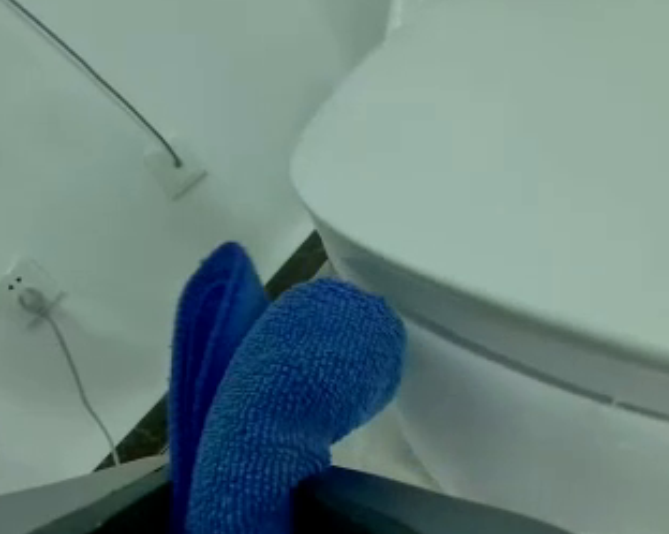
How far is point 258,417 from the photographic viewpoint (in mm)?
73

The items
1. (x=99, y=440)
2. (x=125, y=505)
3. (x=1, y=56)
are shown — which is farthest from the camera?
(x=99, y=440)

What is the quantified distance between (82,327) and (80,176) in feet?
0.83

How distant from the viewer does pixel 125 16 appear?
42.1 cm

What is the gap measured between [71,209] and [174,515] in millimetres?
518

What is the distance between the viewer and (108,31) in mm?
401

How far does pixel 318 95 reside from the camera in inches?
32.18

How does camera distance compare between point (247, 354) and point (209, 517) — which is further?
point (247, 354)

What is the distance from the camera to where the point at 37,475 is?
1.107 feet

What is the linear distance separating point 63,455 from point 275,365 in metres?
0.62

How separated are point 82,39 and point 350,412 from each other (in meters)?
0.64

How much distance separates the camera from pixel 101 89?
16.16 inches

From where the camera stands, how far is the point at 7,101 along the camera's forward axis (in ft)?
0.97

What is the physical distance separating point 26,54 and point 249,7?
0.49 metres

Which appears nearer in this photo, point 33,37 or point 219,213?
point 33,37

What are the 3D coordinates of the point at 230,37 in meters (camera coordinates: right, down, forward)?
(-0.186, -0.494, 0.598)

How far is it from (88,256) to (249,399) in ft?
1.67

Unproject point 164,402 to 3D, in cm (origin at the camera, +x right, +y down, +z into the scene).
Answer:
(-32.0, 26.4, 53.0)

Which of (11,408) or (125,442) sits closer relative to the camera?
(11,408)

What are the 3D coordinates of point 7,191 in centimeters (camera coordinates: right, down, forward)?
(-46.0, -13.0, 31.4)

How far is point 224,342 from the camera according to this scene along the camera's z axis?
96 millimetres

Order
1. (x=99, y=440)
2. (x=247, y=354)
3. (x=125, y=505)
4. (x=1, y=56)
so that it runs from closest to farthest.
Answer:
1. (x=125, y=505)
2. (x=247, y=354)
3. (x=1, y=56)
4. (x=99, y=440)

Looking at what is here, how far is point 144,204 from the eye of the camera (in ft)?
1.61
